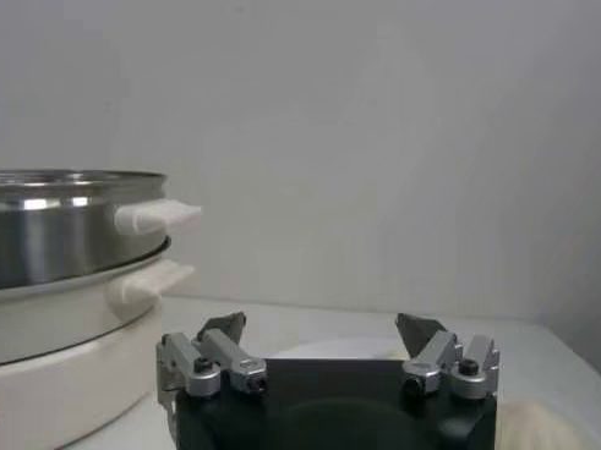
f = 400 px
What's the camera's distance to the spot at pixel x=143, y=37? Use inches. 25.3 inches, roughly.
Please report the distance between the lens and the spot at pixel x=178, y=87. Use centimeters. Estimated at 64.6 centimeters.
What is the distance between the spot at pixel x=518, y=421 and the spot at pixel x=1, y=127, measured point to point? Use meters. Looks like 0.871 meters.
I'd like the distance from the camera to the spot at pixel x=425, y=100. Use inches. 22.3 inches from the camera.
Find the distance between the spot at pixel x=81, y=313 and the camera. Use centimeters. I'd estimate 31.7 centimeters.
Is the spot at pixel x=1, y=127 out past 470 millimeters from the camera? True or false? True
